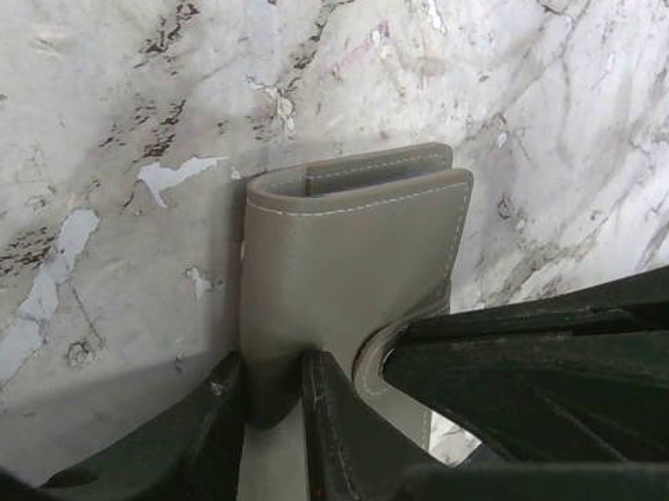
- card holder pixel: (x=355, y=255)
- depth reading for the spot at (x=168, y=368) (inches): 5
